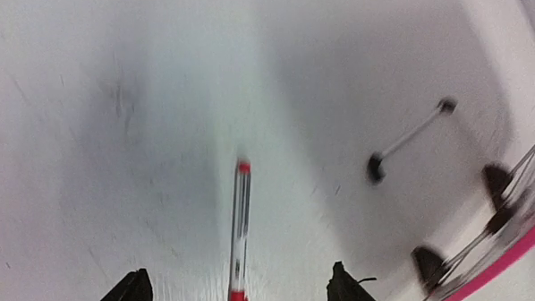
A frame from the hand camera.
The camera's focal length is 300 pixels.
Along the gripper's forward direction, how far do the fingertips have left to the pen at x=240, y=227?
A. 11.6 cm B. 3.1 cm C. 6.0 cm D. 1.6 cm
A.
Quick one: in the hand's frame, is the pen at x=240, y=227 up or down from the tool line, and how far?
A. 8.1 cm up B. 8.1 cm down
B.
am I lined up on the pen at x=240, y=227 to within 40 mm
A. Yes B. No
B.
